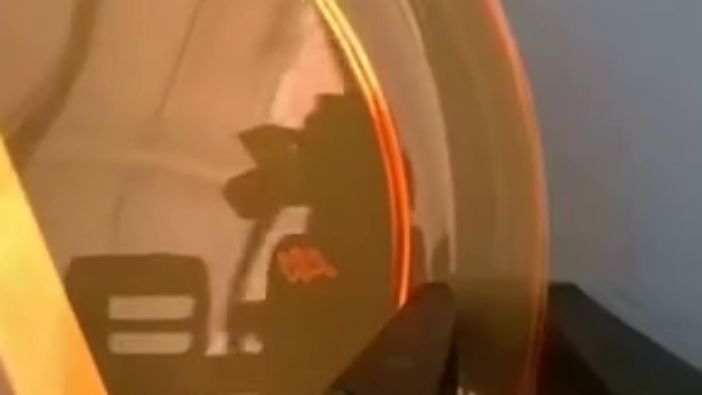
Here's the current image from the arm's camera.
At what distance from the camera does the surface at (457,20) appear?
0.107 meters

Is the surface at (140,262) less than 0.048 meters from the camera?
No

